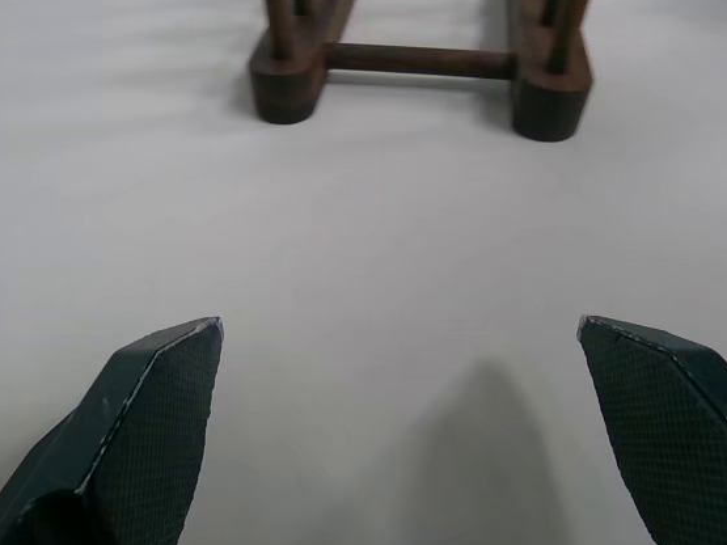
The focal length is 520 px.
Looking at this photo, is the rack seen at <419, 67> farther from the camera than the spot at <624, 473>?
Yes.
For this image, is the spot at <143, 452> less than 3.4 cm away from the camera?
No.
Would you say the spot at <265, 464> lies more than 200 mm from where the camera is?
No.
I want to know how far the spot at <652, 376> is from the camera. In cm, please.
~7.7 cm.
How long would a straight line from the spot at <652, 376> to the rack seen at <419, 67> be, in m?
~0.157 m.
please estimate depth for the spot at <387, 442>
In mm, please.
~111 mm.
